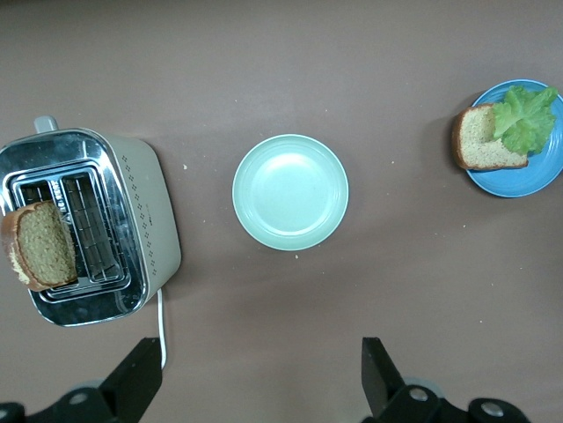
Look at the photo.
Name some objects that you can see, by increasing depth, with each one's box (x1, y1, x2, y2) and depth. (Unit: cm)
bread slice: [1, 201, 77, 292]; 40.2 cm
silver toaster: [0, 116, 181, 326]; 41.9 cm
green lettuce leaf: [493, 85, 558, 155]; 55.9 cm
bread slice: [452, 103, 528, 170]; 56.3 cm
blue plate: [232, 134, 348, 250]; 60.0 cm
blue plate: [467, 79, 563, 197]; 60.1 cm

